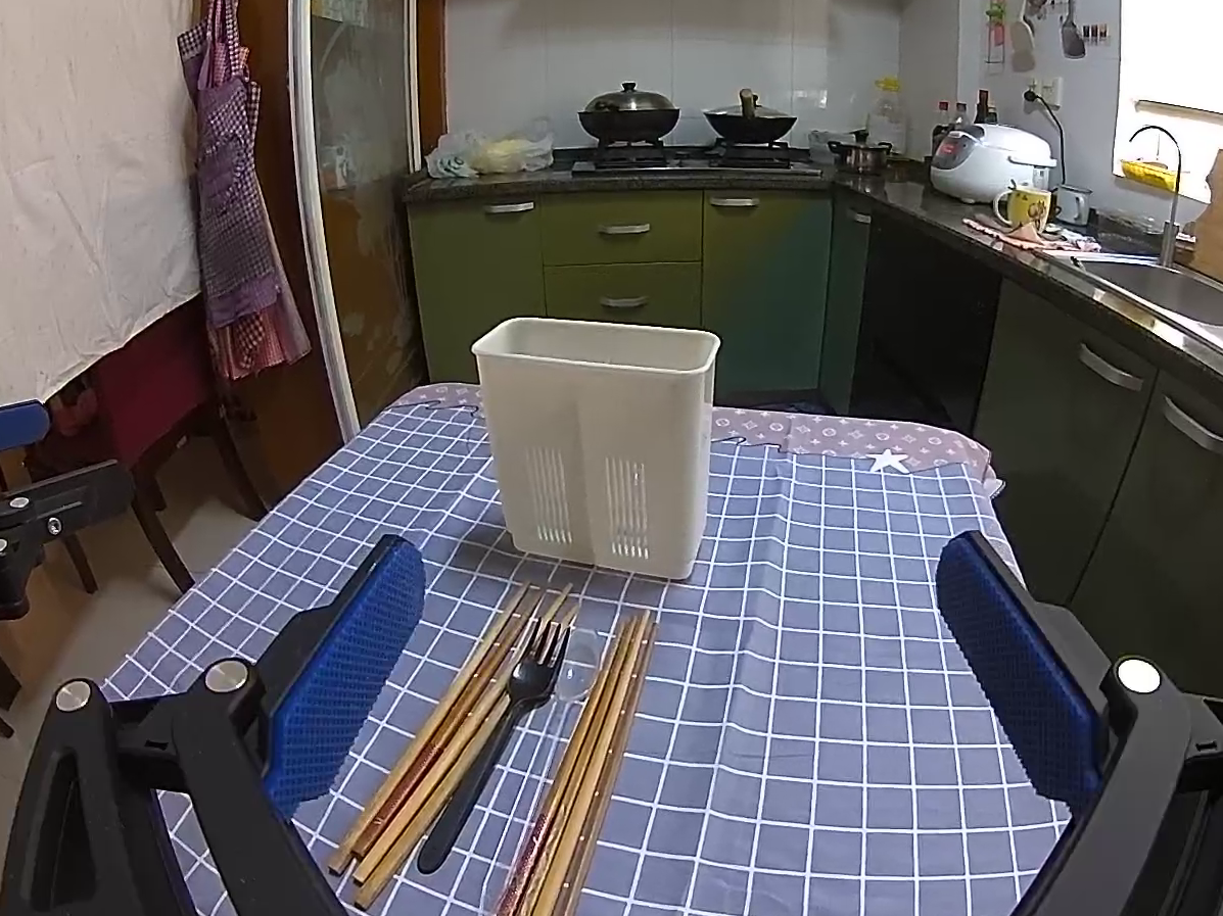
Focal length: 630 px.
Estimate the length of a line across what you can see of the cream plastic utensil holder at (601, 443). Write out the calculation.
Actual size ≈ 16.4 cm
Edges: (579, 563), (598, 322)
Size in the image = sqrt((598 - 579)^2 + (563 - 322)^2) = 242 px
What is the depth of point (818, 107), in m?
2.178
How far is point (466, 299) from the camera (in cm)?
182.5
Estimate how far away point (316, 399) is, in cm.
133.3
